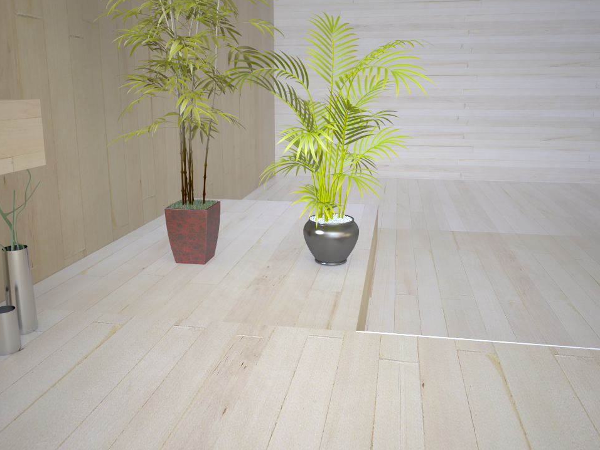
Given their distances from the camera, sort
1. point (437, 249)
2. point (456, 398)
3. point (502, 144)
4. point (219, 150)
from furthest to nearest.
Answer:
point (502, 144) > point (219, 150) > point (437, 249) > point (456, 398)

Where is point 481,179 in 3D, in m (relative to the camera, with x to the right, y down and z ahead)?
(2.10, -0.53, 6.42)

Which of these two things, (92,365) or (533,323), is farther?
(533,323)

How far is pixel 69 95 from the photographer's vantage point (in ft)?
8.17

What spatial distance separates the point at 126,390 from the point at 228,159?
3.55 m

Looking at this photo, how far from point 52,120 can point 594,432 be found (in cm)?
225

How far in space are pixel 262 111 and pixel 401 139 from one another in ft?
5.52

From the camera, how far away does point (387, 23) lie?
6179 mm

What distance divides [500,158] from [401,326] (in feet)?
14.3

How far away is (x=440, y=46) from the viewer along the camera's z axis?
6142mm

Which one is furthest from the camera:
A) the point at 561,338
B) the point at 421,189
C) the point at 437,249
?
the point at 421,189

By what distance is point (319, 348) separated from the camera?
1.77 meters

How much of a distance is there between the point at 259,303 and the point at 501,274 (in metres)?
1.73

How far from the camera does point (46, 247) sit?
240 cm

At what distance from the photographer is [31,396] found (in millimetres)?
1497

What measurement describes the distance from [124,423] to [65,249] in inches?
54.1

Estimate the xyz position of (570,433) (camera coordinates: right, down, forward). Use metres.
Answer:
(0.64, 0.49, 1.34)

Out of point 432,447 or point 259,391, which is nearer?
point 432,447

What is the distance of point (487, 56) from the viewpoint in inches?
240

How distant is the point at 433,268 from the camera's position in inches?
132

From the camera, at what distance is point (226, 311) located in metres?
2.05

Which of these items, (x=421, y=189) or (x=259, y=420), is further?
(x=421, y=189)

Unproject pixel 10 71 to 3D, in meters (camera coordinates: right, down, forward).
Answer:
(-1.11, -0.59, 2.11)
